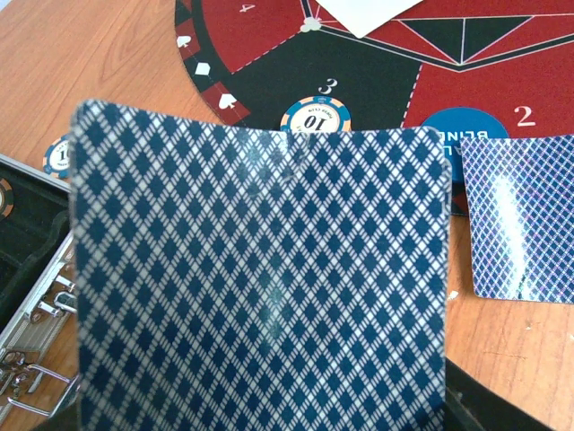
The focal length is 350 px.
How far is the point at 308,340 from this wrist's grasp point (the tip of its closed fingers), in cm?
3.9

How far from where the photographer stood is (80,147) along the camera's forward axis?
1.97 inches

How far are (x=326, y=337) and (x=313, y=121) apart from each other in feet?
0.521

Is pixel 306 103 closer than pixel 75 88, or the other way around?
pixel 306 103

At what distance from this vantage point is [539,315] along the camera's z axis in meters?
0.158

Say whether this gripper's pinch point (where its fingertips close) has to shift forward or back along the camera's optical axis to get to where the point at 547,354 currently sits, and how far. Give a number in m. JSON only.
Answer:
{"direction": "forward", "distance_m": 0.056}

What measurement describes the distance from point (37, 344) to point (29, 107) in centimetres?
21.1

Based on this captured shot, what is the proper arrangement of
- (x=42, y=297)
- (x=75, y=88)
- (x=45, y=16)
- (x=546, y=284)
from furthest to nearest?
(x=45, y=16)
(x=75, y=88)
(x=42, y=297)
(x=546, y=284)

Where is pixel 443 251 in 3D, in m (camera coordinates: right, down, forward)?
(0.027, 0.006, 0.059)

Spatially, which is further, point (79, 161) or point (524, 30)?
point (524, 30)

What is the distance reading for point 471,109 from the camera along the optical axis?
202mm

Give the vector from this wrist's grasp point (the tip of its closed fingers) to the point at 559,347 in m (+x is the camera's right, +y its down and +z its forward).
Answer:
(0.119, 0.022, 0.056)

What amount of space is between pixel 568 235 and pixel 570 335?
4.5cm

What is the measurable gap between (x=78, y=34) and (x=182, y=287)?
0.368 m

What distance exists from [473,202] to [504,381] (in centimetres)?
8.2

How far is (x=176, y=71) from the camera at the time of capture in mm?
274

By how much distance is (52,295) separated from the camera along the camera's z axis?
0.599ft

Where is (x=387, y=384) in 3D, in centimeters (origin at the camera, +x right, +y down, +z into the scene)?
(1.8, 2.9, 6.0)

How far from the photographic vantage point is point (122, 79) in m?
0.285

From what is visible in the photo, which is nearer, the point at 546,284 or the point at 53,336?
the point at 546,284

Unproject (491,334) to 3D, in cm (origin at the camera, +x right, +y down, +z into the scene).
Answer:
(9.5, 5.4, 15.9)

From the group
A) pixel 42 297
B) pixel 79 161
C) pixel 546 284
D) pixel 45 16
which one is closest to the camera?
pixel 79 161

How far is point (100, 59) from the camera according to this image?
0.302 m

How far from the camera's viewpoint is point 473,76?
8.38 inches

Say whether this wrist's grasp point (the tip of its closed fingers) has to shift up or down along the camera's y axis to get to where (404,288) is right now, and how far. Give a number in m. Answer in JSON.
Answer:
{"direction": "up", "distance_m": 0.023}

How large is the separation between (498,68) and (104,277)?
24.5 cm

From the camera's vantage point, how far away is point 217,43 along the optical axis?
27.5 centimetres
